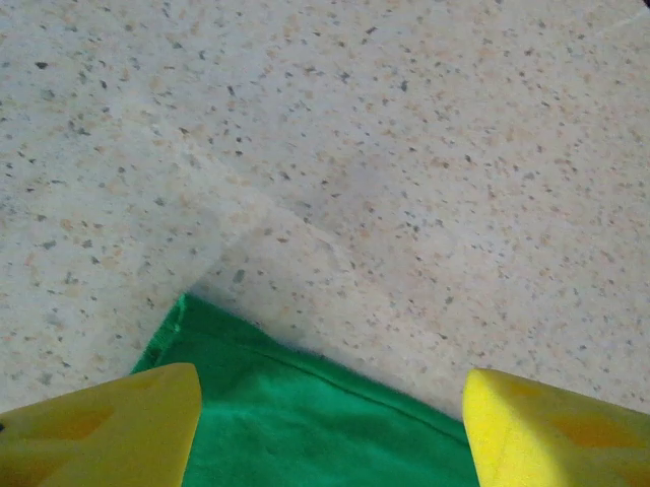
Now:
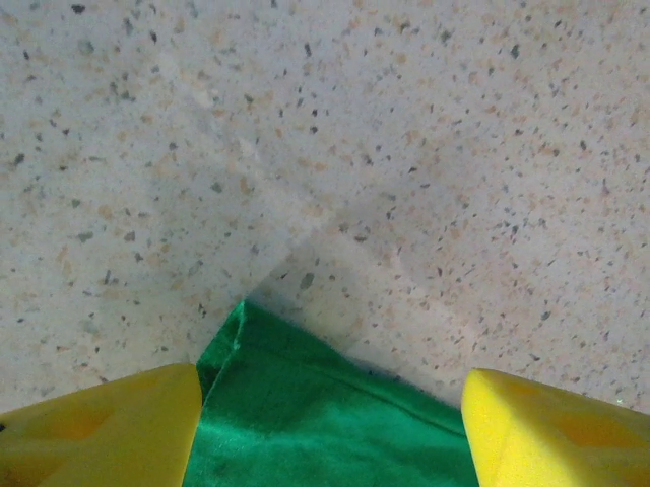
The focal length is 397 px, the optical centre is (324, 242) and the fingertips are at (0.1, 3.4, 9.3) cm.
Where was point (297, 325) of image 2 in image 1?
[232, 313]
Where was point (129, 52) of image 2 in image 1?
[84, 97]
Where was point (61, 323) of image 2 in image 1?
[28, 317]
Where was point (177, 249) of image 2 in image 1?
[127, 252]
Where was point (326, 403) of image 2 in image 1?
[258, 376]
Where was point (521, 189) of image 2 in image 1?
[418, 195]
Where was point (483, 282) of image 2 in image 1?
[392, 273]
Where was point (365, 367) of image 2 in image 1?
[293, 347]
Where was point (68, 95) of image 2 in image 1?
[33, 132]
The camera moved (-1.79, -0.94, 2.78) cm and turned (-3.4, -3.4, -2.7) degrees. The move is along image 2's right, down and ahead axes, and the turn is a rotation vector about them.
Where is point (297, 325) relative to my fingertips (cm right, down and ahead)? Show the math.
Same point in image 1: (232, 313)
Lens distortion: small
Corrected for the turn = (232, 313) rotated by (3.4, 3.4, 2.7) degrees = (255, 284)
Parallax in x = 255 − 297 = -42 px
Pixels from centre = 255 − 324 = -69 px
Depth = (focal length × move right − pixels from centre × move ahead) ÷ parallax = (397 × (-1.79) − (-69) × 2.78) ÷ (-42) = (-710.63 − (-191.82)) ÷ (-42) = -518.81 ÷ (-42) = 12.4 cm
Right of the camera = (x − centre x) × depth ÷ focal length = (297 − 324) × 12.4 ÷ 397 = -0.8 cm
Down from the camera = (y − centre y) × depth ÷ focal length = (325 − 242) × 12.4 ÷ 397 = 2.6 cm
Offset = (right, down, depth) − fingertips = (-0.8, 2.6, 12.4) − (0.1, 3.4, 9.3) = (-0.9, -0.8, 3.1) cm
Between the fingers? no
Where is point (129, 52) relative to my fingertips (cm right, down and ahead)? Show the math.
Same point in image 1: (84, 97)
Lens distortion: small, but the parallax is too slight for a reliable depth
Depth ≈ 10.1 cm
Right of the camera = (x − centre x) × depth ÷ focal length = (129 − 324) × 10.1 ÷ 397 = -5.0 cm
Down from the camera = (y − centre y) × depth ÷ focal length = (52 − 242) × 10.1 ÷ 397 = -4.8 cm
Offset = (right, down, depth) − fingertips = (-5.0, -4.8, 10.1) − (0.1, 3.4, 9.3) = (-5.1, -8.2, 0.8) cm
Between the fingers? no
